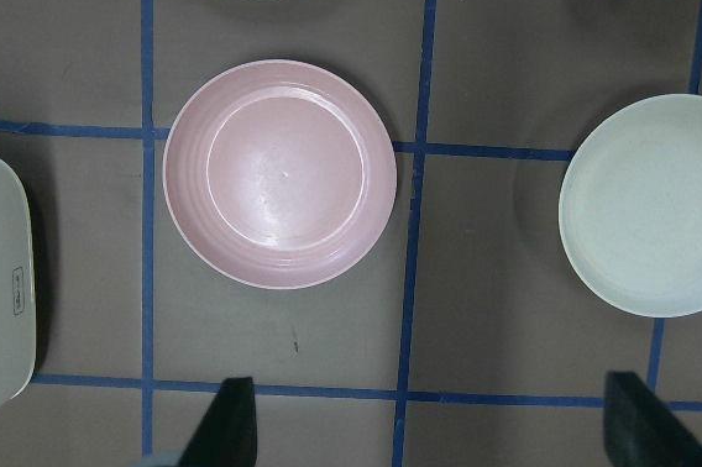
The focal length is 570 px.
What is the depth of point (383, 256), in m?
0.535
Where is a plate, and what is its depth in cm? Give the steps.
Position in the image: (668, 193)
Edges: (666, 95), (666, 316)
Size in pixels = 316 - 95 = 221 px
Actual size ≈ 20.1 cm
Distance = focal length × actual size / size in pixels = 570 × 20.1 / 221 = 51.8 cm
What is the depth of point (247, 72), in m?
0.492
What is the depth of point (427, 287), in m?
0.540
